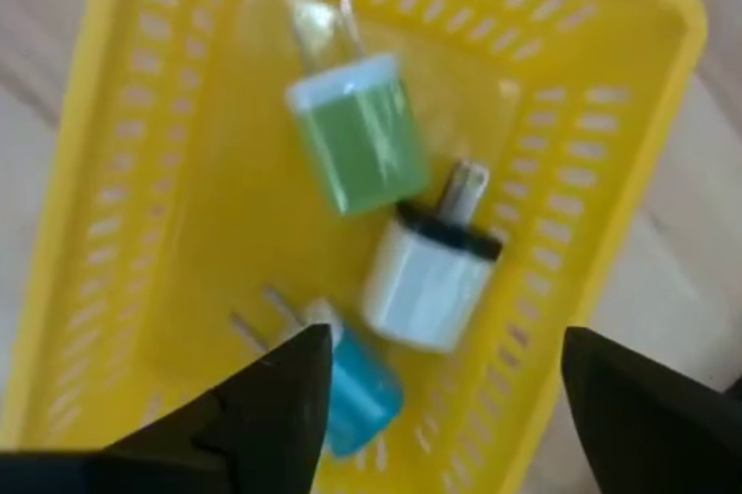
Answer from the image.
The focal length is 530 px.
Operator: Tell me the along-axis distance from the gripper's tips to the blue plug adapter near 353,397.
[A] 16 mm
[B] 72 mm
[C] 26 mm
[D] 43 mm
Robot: C
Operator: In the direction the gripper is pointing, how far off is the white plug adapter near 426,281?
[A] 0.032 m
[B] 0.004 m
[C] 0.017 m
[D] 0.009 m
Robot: A
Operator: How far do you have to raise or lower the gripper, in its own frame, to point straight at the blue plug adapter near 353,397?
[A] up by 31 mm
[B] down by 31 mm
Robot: B
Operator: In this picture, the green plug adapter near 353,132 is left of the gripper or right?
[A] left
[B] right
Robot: A
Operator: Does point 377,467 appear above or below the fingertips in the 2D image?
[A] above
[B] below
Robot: B
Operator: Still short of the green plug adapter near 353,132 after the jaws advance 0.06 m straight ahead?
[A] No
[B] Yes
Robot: A
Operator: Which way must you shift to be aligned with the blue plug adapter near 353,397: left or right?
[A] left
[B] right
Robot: A
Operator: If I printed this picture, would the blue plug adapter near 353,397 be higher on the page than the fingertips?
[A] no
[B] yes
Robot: A
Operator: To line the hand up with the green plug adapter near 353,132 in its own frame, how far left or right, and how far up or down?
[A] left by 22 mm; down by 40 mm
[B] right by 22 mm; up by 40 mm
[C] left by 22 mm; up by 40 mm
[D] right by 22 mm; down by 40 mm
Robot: C
